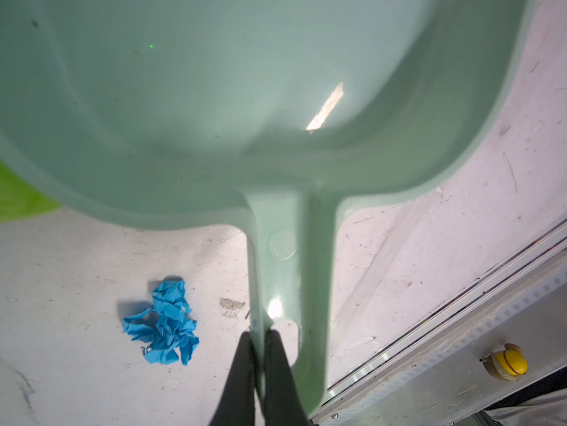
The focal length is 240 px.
Depth-wise, which is further back, pixel column 21, row 255 or pixel column 19, row 343? -> pixel column 19, row 343
camera to pixel column 123, row 356 distance pls
Roughly is fine. -> approximately 16 cm
Say whether pixel column 520, row 370 sits closer to the lens than pixel column 456, row 66 does. Answer yes or no. -> no
From the camera's viewpoint, is pixel column 138, row 19 closer in than pixel column 394, row 214? Answer yes or no. -> yes
Straight-line distance, pixel column 21, row 255 to pixel column 19, row 343? Roughly is fine. -> approximately 7 cm
